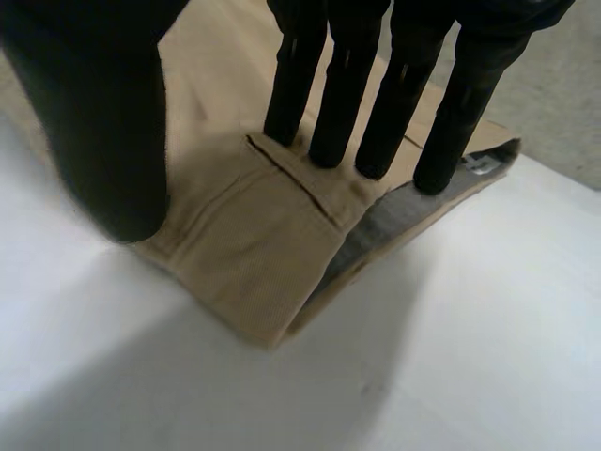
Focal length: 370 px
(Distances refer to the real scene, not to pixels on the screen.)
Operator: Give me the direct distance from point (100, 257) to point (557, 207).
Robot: about 49.2 cm
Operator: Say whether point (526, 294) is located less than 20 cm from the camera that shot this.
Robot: no
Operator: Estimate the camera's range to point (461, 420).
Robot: about 22.8 cm
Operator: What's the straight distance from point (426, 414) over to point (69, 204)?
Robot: about 27.0 cm
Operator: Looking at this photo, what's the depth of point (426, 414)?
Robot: about 22.4 cm
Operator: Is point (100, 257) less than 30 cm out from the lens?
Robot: yes
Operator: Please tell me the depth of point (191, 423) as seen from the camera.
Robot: about 18.8 cm
